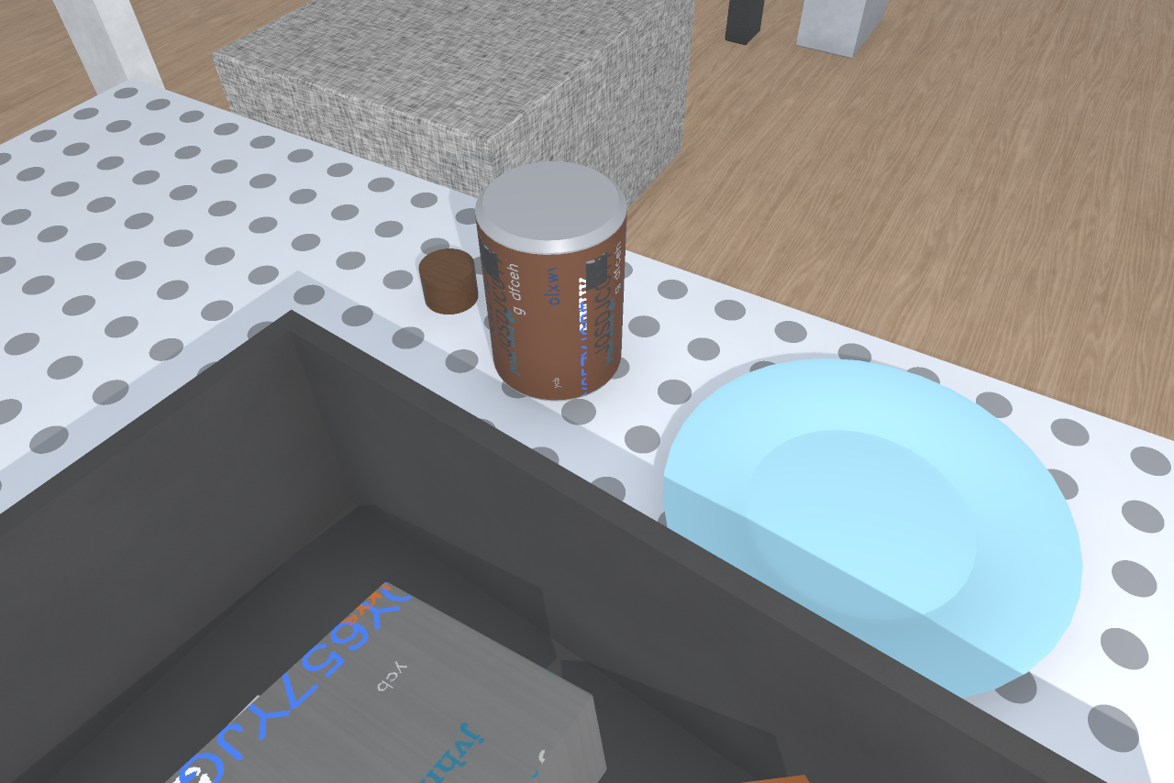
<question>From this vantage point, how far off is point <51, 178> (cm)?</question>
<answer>around 60.5cm</answer>
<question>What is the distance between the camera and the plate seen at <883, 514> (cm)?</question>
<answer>around 39.9cm</answer>
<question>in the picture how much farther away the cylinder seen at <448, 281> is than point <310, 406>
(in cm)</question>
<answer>around 13.7cm</answer>
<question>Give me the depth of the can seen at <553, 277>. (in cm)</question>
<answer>around 38.5cm</answer>
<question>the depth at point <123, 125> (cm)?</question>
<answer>around 65.6cm</answer>
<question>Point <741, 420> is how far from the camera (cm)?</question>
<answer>around 43.0cm</answer>
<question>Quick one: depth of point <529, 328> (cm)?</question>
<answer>around 41.2cm</answer>
